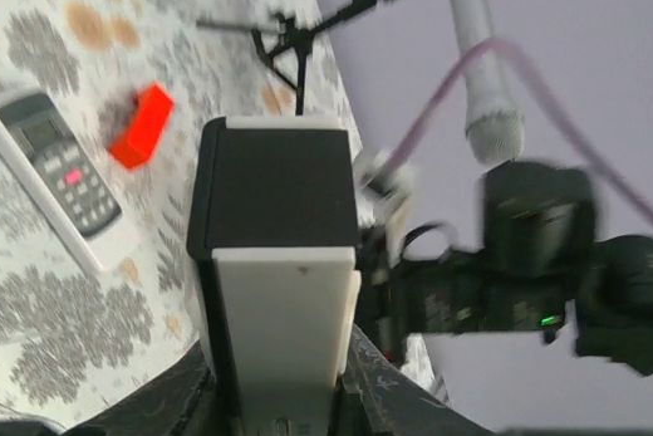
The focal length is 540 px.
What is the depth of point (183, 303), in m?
0.46
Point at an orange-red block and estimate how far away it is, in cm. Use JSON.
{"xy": [133, 146], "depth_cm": 42.1}
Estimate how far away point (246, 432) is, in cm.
11.5
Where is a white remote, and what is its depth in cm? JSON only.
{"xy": [23, 123], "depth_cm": 35.1}
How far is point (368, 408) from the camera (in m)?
0.09
